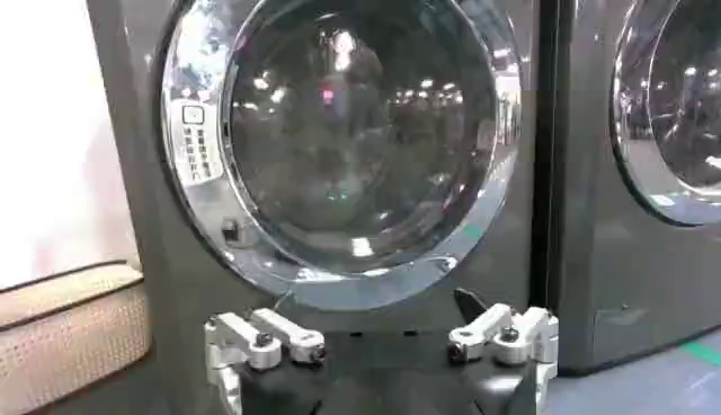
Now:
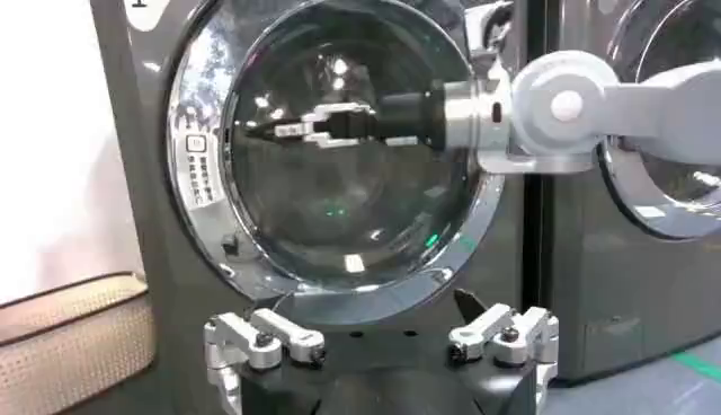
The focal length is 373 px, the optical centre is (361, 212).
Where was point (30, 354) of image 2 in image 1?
[20, 343]
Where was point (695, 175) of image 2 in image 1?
[708, 160]
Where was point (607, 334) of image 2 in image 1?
[614, 324]
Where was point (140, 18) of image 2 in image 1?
out of view
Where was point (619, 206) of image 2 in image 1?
[632, 193]
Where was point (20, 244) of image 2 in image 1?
[11, 231]
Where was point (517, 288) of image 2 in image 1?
[525, 277]
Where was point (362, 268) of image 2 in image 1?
[368, 252]
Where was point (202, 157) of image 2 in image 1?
[199, 129]
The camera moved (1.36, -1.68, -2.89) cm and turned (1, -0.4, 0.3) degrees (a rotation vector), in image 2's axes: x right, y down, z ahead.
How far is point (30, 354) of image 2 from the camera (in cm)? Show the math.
Same point in image 1: (20, 343)
Lens distortion: small
Corrected for the turn = (20, 343) rotated by (-1, 0.4, -0.3) degrees = (23, 351)
Disparity in x = 23 - 30 = -7 px, too small to triangulate
Estimated depth: about 79.6 cm
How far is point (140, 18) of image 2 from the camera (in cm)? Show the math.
Same point in image 1: out of view, so can't triangulate
Estimated depth: about 49.3 cm
